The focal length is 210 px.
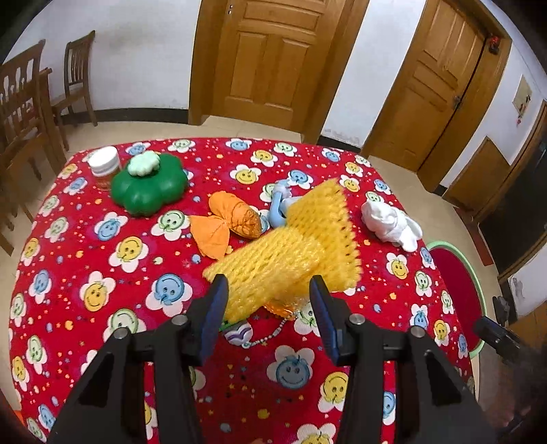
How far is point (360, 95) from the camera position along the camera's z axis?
1125mm

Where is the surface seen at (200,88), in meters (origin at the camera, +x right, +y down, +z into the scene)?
(-0.496, -0.964, 1.194)

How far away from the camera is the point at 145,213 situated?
18.8 centimetres

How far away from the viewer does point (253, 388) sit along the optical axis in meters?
0.120

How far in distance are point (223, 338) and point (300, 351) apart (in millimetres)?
61

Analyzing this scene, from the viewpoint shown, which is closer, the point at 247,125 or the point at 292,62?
the point at 292,62

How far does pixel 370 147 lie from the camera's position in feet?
4.668

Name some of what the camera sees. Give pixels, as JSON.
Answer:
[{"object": "yellow net", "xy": [291, 260]}]

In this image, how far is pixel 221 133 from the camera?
1.384 metres

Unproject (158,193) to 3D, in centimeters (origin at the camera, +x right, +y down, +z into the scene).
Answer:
(-11.7, -3.4, 19.5)

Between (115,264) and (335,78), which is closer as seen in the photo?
(115,264)

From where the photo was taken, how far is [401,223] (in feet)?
0.701

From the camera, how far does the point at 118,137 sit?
1165mm

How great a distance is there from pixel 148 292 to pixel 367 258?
223mm

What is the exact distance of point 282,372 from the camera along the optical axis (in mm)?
130

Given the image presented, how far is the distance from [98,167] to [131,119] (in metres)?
1.709

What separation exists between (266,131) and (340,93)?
0.637 m

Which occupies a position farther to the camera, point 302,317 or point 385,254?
point 385,254
